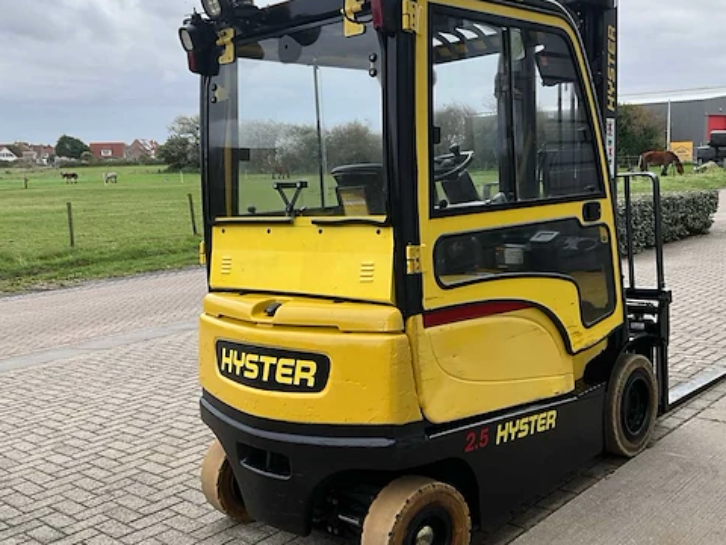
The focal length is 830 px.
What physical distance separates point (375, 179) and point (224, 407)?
1.28 metres

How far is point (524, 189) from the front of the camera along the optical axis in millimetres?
3863

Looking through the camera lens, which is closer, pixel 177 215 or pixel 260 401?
pixel 260 401

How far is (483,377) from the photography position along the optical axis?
359 cm

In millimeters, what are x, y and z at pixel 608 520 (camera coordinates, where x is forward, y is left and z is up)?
(3995, -1187, -1194)

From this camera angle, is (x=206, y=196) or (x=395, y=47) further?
(x=206, y=196)

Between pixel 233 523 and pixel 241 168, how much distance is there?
1.80 metres

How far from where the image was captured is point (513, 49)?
378cm

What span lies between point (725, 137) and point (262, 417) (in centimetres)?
4780

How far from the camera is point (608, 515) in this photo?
4.04 metres

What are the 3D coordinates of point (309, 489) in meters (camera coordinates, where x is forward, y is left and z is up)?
(3.49, 0.22, -0.91)

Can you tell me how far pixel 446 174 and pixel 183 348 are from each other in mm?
5705

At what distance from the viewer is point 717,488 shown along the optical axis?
169 inches

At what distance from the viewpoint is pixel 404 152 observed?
3.21 meters

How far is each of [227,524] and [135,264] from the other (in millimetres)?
12543

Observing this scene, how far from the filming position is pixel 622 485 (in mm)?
4384

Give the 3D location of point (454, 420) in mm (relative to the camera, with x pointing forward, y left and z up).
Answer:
(3482, -384, -618)

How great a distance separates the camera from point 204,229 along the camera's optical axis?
14.2 feet

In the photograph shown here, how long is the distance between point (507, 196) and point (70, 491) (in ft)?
10.0

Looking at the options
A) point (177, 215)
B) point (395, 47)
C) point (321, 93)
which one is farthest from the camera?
point (177, 215)

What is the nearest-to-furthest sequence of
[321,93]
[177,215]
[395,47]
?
1. [395,47]
2. [321,93]
3. [177,215]

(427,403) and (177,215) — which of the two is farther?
(177,215)

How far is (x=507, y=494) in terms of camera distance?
3.83 meters
